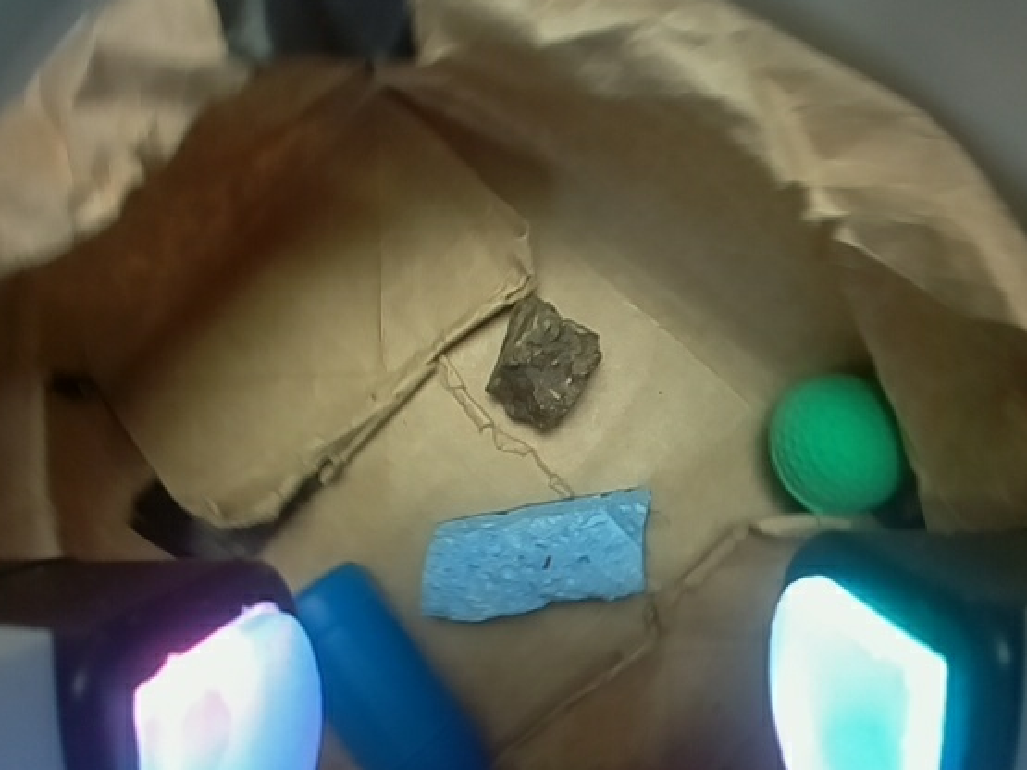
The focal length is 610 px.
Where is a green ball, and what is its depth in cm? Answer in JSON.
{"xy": [837, 445], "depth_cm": 16.2}
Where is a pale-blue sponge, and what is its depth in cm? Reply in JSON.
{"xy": [537, 556], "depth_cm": 17.6}
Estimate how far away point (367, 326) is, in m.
0.209
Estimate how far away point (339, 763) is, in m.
0.187
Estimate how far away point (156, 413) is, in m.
0.209
